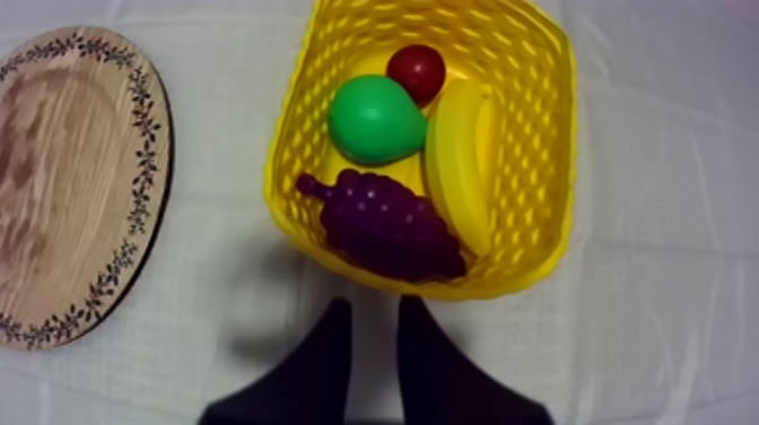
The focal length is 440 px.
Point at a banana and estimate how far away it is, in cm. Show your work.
Location: (456, 189)
Edge pixels: (426, 169), (477, 167)
Span in pixels = √((477 − 426)² + (169 − 167)²) = 51 px
True span ≈ 3.6 cm
Depth = focal length × true span ÷ span in pixels = 440 × 3.6 ÷ 51 = 31.1 cm
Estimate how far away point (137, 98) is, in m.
0.31
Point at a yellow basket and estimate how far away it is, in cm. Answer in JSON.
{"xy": [504, 48], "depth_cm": 31.6}
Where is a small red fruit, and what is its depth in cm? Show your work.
Location: (417, 63)
Edge pixels: (399, 51), (439, 89)
Span in pixels = √((439 − 399)² + (89 − 51)²) = 55 px
True span ≈ 4.2 cm
Depth = focal length × true span ÷ span in pixels = 440 × 4.2 ÷ 55 = 33.6 cm
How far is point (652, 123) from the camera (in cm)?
38.6
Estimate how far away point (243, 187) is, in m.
0.32
